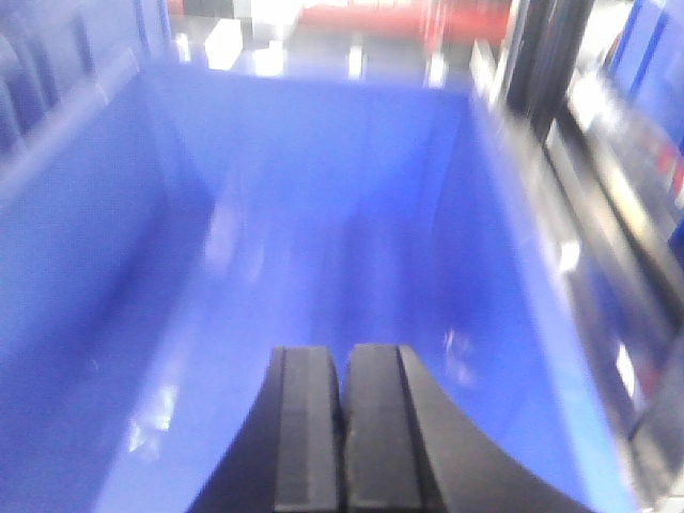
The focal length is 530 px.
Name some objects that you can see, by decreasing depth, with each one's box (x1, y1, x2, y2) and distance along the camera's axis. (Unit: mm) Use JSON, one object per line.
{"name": "blue plastic bin", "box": [610, 0, 684, 152], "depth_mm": 868}
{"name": "blue plastic bin", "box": [0, 52, 632, 513], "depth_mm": 586}

